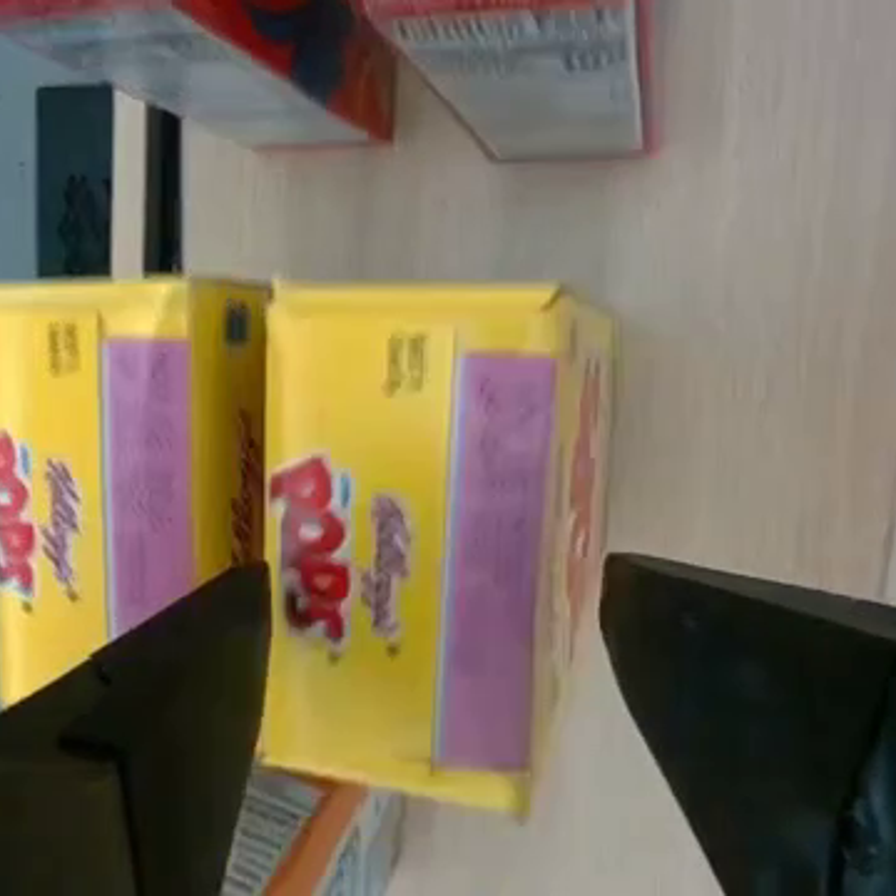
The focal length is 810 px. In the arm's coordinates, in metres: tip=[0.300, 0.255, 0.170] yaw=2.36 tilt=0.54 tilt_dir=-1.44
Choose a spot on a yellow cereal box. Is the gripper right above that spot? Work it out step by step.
Yellow cereal box: at (424, 538)
Where the gripper would land: (432, 596)
Error right in the image ≈ 0.002 m
Error up in the image ≈ 0.009 m
Image right, in the arm's axes = (cos(yaw), sin(yaw)) = (cos(2.36), sin(2.36)) = (-0.710, 0.704)
Image up, in the arm's axes = (-sin(yaw), cos(yaw)) = (-0.704, -0.710)
Move = error right × image right + error up × image up = 0.002 × (-0.710, 0.704) + 0.009 × (-0.704, -0.710) = (-0.008, -0.005) m
Target = tip + move = (0.300, 0.255) + (-0.008, -0.005) = (0.292, 0.250) m
Distance to move = √((-0.008)² + (-0.005)²) = 0.009 m
Lined up (within 0.02 m)? 0.009 < 0.02, so yes
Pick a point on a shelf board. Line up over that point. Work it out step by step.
Shelf board: at (750, 297)
Where the gripper would land: (432, 596)
Error right in the image ≈ 0.039 m
Error up in the image ≈ 0.056 m
Image right, in the arm's axes = (cos(yaw), sin(yaw)) = (cos(2.36), sin(2.36)) = (-0.710, 0.704)
Image up, in the arm's axes = (-sin(yaw), cos(yaw)) = (-0.704, -0.710)
Move = error right × image right + error up × image up = 0.039 × (-0.710, 0.704) + 0.056 × (-0.704, -0.710) = (-0.067, -0.012) m
Target = tip + move = (0.300, 0.255) + (-0.067, -0.012) = (0.233, 0.243) m
Distance to move = √((-0.067)² + (-0.012)²) = 0.068 m
Lined up already (within 0.02 m)? 0.068 ≥ 0.02, so no
